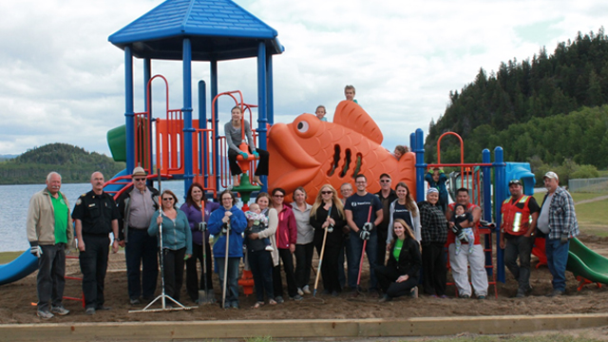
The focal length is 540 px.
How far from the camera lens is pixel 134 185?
727 centimetres

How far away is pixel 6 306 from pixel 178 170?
3138 millimetres

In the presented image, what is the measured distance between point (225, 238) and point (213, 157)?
2.24 metres

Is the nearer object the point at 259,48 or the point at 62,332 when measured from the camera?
the point at 62,332

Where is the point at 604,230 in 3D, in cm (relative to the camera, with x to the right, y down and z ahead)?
(879, 174, 1584)

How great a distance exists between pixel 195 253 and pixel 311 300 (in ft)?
5.60

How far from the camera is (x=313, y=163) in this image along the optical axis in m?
8.80

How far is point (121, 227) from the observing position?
7355 millimetres

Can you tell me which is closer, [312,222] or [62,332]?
[62,332]

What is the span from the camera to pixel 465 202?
25.7 feet

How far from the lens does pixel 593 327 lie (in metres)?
5.81

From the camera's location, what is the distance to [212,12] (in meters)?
9.27

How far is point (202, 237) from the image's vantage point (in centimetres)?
738

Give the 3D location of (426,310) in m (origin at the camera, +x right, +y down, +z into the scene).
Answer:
(1.45, 1.66, 6.45)

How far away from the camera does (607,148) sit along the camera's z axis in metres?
73.8

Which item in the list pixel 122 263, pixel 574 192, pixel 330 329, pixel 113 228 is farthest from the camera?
pixel 574 192

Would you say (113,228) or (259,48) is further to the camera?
(259,48)

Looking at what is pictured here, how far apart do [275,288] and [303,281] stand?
587 millimetres

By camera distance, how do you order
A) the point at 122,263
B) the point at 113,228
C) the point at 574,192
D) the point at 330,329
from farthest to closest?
the point at 574,192
the point at 122,263
the point at 113,228
the point at 330,329

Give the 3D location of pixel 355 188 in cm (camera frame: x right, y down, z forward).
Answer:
(85, 29, 889)

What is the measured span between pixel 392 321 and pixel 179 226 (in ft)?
9.65

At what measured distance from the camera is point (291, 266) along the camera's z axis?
24.2 ft

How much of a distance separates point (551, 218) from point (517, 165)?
9.23 feet
